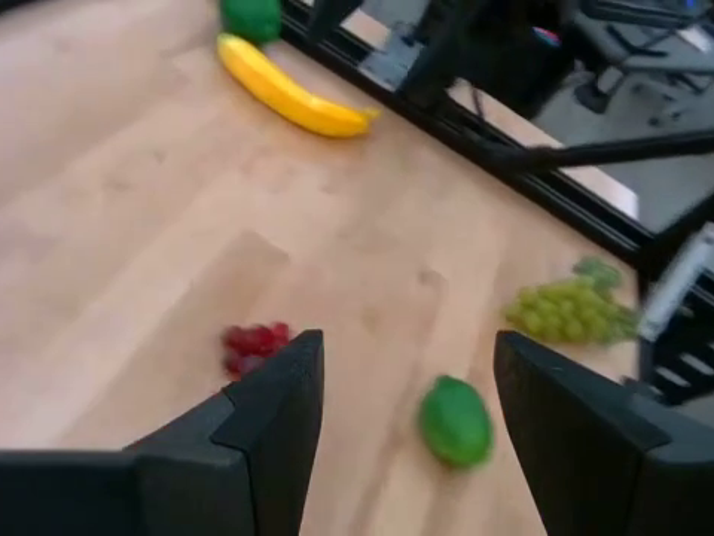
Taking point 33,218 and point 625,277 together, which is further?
point 625,277

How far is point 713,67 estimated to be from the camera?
106.4cm

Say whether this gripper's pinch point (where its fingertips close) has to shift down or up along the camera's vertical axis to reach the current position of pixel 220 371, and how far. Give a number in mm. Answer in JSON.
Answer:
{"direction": "down", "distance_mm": 53}

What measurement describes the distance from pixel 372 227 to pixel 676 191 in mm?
2854

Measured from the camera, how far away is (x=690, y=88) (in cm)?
354.4

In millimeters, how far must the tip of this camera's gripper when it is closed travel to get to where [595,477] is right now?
49

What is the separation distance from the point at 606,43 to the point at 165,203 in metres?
0.85

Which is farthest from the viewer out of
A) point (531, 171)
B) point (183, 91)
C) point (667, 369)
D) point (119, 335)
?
point (667, 369)

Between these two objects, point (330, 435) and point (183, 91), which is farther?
point (183, 91)

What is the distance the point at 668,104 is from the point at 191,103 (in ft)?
12.91

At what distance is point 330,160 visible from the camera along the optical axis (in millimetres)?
509

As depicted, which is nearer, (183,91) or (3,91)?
(3,91)

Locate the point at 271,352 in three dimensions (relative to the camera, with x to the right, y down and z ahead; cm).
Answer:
(-5.9, 5.8, 33.0)

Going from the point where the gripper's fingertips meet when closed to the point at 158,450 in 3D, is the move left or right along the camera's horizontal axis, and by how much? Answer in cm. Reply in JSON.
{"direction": "left", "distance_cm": 3.6}

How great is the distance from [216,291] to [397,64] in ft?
1.34

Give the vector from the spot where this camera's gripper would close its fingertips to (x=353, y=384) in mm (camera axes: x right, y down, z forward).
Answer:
(-15, 71, 266)

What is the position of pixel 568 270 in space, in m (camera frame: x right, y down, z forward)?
(0.249, 0.003, 0.562)

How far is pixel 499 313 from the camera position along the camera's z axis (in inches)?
18.89

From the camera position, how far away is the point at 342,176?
1.646ft

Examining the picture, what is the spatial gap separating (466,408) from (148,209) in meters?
0.29

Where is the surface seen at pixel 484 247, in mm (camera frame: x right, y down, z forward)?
(139, -22, 526)

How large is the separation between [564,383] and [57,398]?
313 millimetres

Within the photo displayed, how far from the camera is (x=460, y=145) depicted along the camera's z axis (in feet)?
1.97

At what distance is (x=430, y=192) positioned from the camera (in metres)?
0.54

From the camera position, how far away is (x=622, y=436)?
0.06 meters

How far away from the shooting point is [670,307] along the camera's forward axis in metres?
0.55

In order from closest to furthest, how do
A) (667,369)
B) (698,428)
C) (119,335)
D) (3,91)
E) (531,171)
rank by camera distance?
(698,428)
(119,335)
(3,91)
(531,171)
(667,369)
